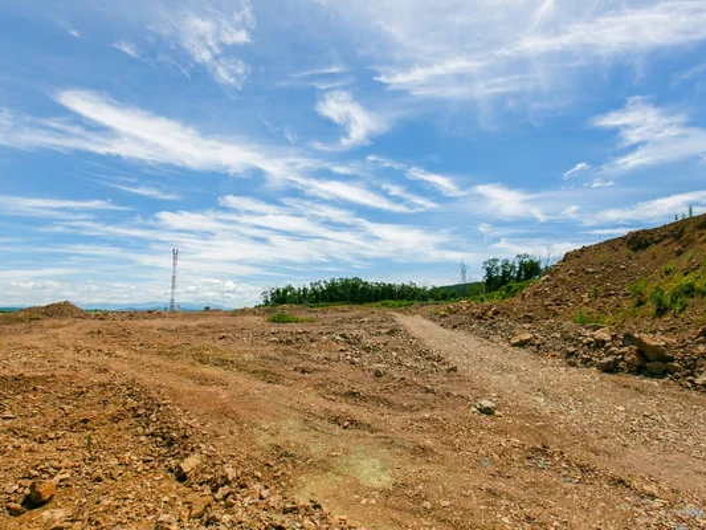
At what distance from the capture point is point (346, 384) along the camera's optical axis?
8310 millimetres

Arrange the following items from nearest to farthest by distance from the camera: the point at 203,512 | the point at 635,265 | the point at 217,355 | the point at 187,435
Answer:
the point at 203,512
the point at 187,435
the point at 217,355
the point at 635,265

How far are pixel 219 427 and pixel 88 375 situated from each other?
3.00 metres

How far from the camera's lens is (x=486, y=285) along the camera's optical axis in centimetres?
4684

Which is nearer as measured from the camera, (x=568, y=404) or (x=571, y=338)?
(x=568, y=404)

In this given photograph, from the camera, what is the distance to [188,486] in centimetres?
473

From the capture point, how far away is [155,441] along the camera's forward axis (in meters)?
5.57

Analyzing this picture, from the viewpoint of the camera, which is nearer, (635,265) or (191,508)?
(191,508)

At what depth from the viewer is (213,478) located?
481cm

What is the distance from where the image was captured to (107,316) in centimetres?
1962

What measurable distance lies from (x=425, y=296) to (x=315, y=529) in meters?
51.8

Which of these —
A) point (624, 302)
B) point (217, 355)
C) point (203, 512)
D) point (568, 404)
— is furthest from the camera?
point (624, 302)

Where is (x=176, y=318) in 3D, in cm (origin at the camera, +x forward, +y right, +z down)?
(1918, -761, 233)

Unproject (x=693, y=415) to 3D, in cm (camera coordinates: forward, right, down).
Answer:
(745, 557, 247)

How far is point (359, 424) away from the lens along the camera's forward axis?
650cm

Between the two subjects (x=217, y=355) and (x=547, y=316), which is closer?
(x=217, y=355)

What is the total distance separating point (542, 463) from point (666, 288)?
1072 cm

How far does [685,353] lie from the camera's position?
9584 millimetres

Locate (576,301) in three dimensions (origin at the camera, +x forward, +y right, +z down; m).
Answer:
(16.95, 8.37, 1.38)

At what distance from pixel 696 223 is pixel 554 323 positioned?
817 centimetres

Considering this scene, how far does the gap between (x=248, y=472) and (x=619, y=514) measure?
3872 mm

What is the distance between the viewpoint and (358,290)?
52925mm

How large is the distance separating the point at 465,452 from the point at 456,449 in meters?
0.12
